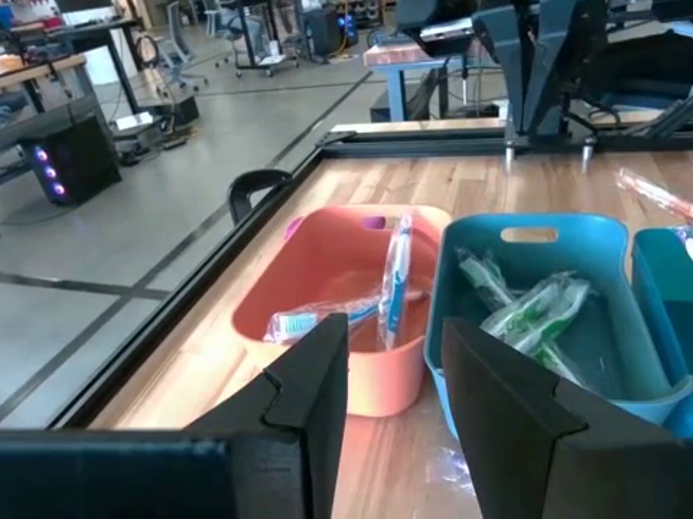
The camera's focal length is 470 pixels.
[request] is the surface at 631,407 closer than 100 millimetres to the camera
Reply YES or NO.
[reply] NO
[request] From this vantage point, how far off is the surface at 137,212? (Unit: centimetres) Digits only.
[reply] 327.9
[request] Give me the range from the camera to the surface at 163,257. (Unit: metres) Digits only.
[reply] 2.656
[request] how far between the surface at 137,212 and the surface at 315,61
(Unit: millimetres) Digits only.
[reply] 3997
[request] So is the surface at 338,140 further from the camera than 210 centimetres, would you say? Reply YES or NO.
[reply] NO
